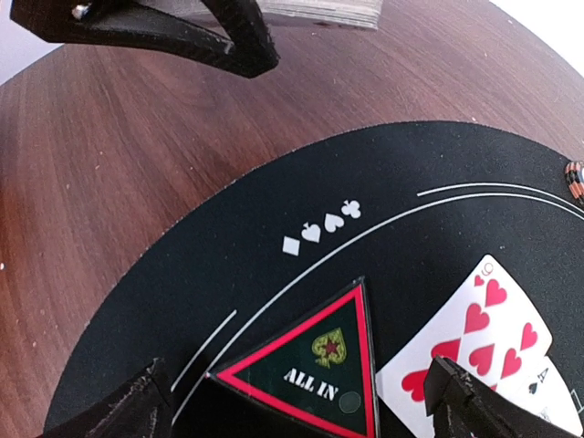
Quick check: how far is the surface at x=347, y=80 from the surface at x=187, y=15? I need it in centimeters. 12.0 cm
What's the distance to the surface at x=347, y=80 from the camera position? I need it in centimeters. 18.0 cm
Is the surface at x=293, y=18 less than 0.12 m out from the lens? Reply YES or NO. YES
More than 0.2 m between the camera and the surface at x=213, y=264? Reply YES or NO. NO
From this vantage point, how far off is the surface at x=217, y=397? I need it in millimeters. 98 mm
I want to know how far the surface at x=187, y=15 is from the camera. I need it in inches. 3.3 in
